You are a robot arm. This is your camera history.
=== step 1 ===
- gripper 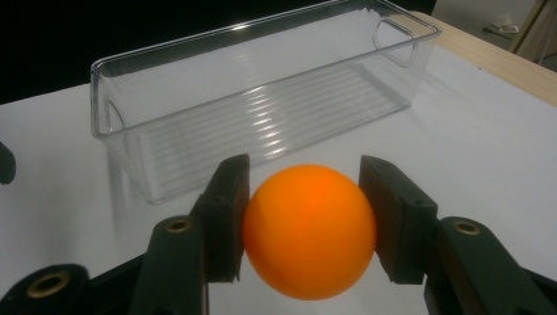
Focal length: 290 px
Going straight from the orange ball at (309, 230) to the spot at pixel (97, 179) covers 233 mm.
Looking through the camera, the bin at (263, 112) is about 203 mm away.
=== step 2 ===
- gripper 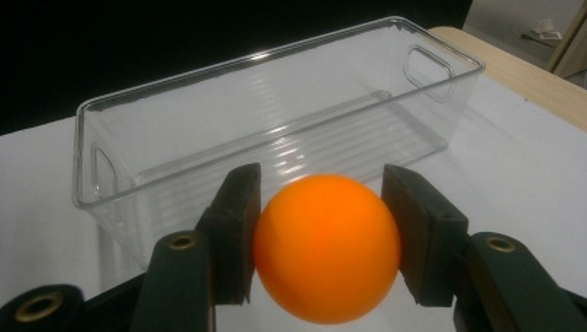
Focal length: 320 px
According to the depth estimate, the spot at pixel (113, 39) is 834 mm from the camera.
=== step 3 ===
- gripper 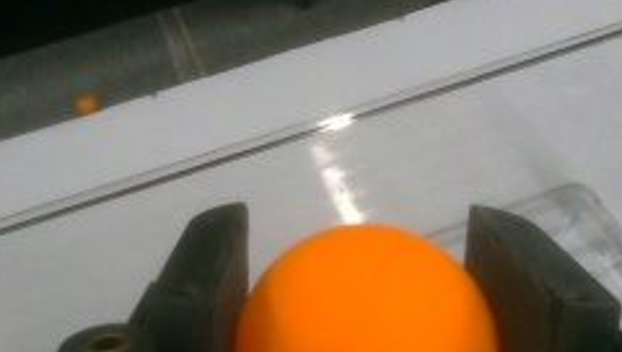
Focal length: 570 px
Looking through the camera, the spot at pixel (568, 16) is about 279 mm away.
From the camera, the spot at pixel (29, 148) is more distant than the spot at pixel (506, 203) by 34 mm.
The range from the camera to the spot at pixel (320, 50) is 272 mm.
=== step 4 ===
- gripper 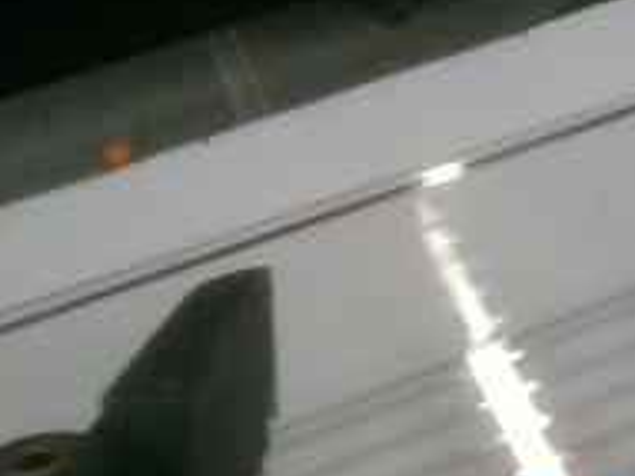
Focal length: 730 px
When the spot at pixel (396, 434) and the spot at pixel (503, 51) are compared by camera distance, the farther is the spot at pixel (503, 51).
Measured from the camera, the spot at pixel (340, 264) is 216 mm away.
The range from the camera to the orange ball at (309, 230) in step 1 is 63 mm.
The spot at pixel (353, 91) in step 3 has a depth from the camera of 254 mm.
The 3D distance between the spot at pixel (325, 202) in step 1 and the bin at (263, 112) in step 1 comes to 146 mm.
